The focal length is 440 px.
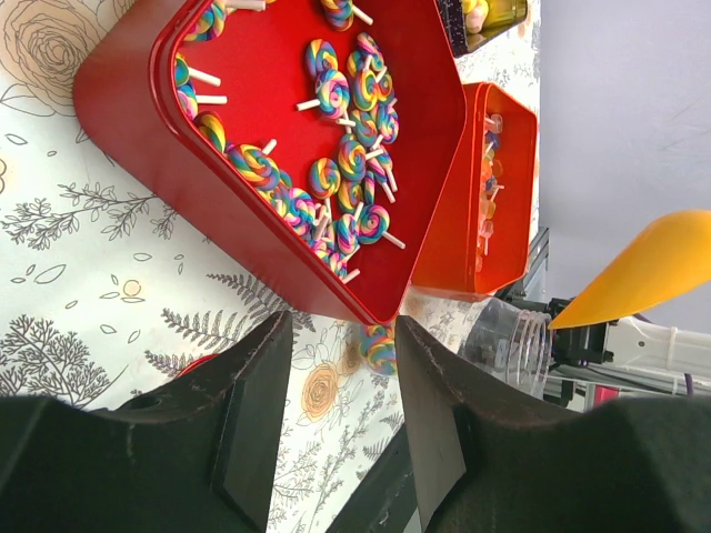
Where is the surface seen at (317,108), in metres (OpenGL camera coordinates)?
(-0.018, 0.099, -0.266)

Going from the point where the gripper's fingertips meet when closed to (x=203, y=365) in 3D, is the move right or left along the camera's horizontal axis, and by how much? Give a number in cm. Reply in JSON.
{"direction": "left", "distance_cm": 3.0}

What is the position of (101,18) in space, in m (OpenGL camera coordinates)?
(-0.094, 0.097, -0.165)

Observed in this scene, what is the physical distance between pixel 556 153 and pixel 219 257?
73.2 cm

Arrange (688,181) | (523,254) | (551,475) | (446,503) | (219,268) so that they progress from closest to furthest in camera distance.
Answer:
1. (551,475)
2. (446,503)
3. (219,268)
4. (523,254)
5. (688,181)

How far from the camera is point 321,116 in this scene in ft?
0.887

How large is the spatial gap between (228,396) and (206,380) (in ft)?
0.038

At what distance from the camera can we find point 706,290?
72.1cm

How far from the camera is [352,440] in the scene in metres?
0.348

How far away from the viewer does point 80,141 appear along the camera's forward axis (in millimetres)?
164

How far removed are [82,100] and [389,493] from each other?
15.72 inches

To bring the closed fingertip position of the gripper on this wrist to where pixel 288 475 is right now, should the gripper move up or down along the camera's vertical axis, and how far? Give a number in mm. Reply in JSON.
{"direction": "down", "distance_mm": 118}

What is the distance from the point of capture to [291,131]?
252mm

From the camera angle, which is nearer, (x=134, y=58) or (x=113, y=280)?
(x=134, y=58)

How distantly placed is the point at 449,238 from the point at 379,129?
0.117 metres

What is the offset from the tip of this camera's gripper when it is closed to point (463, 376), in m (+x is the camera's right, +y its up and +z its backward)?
(0.025, -0.004, 0.060)

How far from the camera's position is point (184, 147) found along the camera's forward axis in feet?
0.469

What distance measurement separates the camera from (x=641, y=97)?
26.55 inches

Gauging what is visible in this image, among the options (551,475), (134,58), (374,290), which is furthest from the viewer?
(374,290)

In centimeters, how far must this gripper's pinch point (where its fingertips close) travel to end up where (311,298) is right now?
9.2

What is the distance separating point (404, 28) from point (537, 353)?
0.744 ft

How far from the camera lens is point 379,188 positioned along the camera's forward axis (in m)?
0.312

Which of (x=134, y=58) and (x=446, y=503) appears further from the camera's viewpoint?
(x=134, y=58)

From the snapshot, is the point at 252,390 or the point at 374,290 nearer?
the point at 252,390

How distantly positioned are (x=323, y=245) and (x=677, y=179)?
71.6 centimetres

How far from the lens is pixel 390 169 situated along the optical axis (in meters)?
0.319

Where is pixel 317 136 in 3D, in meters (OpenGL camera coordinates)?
(-0.018, 0.083, -0.270)
